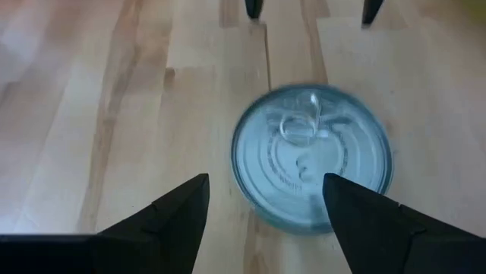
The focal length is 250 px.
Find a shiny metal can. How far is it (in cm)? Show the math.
Location: (309, 133)
Edges: (247, 198), (370, 111)
Size in pixels = √((370 - 247)² + (198 - 111)²) = 151 px
Actual size ≈ 8.6 cm
Depth = focal length · actual size / size in pixels = 250 · 8.6 / 151 = 14.2 cm
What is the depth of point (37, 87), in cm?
21.3
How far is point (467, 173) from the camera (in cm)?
15.1
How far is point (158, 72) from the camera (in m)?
0.208
